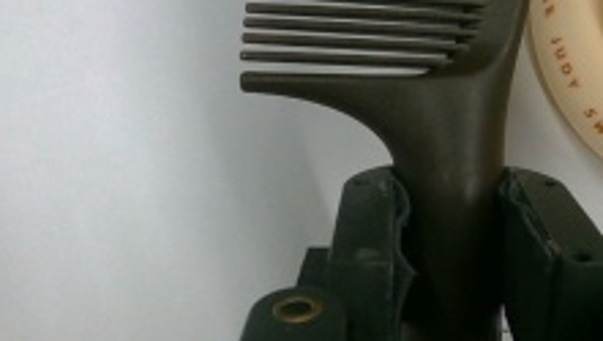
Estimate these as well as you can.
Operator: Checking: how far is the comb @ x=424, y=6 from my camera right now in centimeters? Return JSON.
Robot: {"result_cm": 8.4}
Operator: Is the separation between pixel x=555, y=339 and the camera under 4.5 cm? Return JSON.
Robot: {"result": false}
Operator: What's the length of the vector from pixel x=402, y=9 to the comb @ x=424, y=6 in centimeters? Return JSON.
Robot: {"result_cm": 0.3}
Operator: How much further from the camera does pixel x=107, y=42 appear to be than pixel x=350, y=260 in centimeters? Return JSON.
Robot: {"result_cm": 8.4}
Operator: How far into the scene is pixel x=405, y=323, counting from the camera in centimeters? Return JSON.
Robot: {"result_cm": 8.5}
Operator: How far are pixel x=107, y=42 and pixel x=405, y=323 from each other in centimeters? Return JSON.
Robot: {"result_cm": 10.5}
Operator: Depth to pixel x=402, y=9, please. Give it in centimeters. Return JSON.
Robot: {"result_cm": 8.4}
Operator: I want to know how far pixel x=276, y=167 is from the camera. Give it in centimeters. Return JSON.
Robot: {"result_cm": 15.1}
